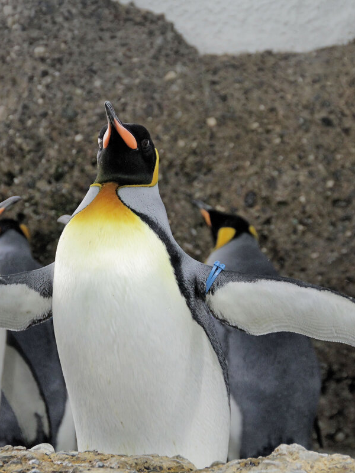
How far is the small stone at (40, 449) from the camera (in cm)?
436.1
